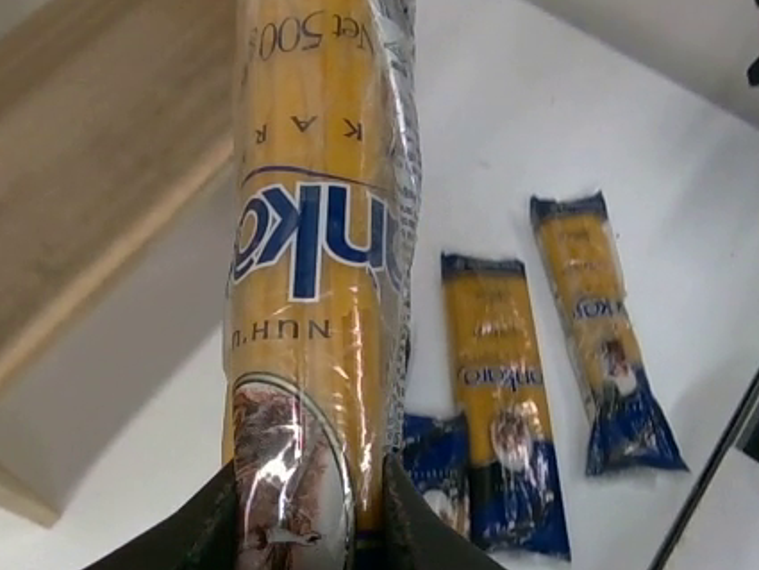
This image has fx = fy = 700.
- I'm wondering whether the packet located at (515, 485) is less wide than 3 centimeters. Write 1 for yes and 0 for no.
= 0
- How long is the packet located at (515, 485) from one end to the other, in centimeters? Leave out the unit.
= 26.8
